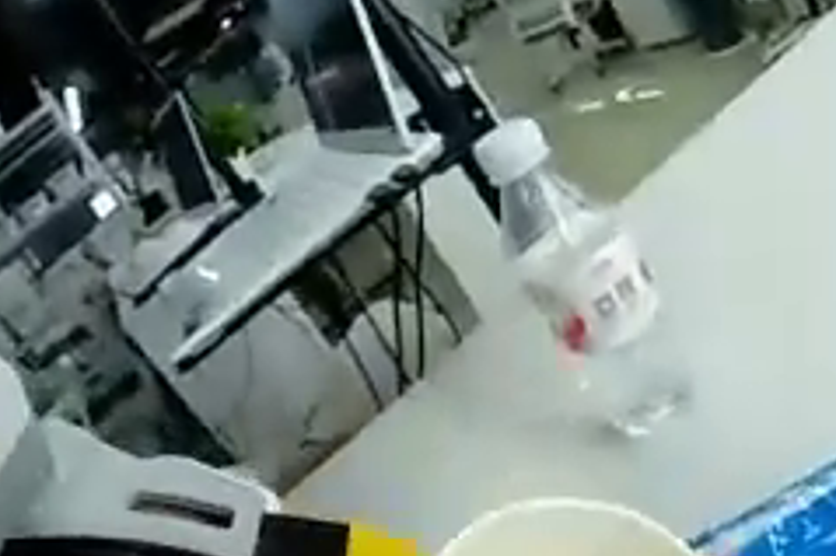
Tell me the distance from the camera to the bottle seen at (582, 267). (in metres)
0.33 m
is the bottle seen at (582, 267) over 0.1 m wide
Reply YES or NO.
NO
